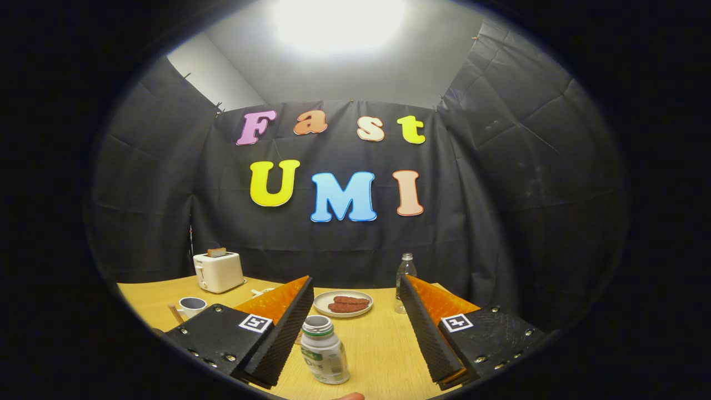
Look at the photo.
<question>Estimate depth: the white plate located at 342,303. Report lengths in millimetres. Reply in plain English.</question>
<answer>From the lens, the white plate located at 342,303 is about 542 millimetres away.</answer>
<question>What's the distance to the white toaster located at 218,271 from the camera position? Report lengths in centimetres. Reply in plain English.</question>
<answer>The distance between the lens and the white toaster located at 218,271 is 52.1 centimetres.</answer>
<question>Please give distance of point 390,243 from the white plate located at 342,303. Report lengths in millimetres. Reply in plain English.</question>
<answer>The actual distance between point 390,243 and the white plate located at 342,303 is close to 473 millimetres.</answer>
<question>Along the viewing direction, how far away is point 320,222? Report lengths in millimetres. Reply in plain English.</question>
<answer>The estimated depth of point 320,222 from the camera is 947 millimetres.</answer>
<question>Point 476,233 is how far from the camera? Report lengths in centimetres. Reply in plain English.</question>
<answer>In this image, the depth of point 476,233 is roughly 79.4 centimetres.</answer>
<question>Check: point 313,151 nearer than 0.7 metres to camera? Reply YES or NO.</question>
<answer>NO</answer>
